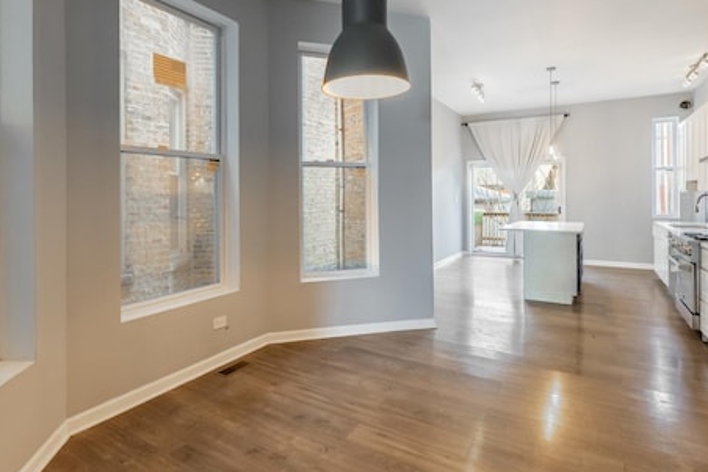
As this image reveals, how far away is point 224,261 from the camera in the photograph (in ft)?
10.6

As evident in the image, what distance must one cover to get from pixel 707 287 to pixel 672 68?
3.36 m

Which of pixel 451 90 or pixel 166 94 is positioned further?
pixel 451 90

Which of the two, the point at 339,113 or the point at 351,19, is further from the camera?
the point at 339,113

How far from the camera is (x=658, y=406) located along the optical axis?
262cm

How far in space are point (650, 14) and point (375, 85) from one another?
126 inches

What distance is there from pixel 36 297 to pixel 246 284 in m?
1.57

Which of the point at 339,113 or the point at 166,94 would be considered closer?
the point at 166,94

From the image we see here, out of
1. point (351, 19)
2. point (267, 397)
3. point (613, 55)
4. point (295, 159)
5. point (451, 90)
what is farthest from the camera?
point (451, 90)

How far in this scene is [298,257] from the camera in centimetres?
361

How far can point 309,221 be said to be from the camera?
3.71 metres

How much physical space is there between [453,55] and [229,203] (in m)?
3.44

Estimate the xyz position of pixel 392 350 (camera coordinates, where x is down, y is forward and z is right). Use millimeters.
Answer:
(943, 3495, 320)

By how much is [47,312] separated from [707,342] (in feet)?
16.1

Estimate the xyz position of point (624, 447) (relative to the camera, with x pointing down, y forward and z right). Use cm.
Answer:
(107, 220, 138)

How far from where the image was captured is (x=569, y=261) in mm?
4862

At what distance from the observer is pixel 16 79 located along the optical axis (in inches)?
69.2

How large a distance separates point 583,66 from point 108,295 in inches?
233

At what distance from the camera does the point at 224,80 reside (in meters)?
3.09

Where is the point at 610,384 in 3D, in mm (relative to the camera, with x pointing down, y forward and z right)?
(1000, 2892, 1755)

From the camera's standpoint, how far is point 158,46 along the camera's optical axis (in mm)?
2644

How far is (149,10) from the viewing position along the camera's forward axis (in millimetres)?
2572

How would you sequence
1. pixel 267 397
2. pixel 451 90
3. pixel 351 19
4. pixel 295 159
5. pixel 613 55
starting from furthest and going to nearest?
pixel 451 90 > pixel 613 55 > pixel 295 159 > pixel 267 397 > pixel 351 19
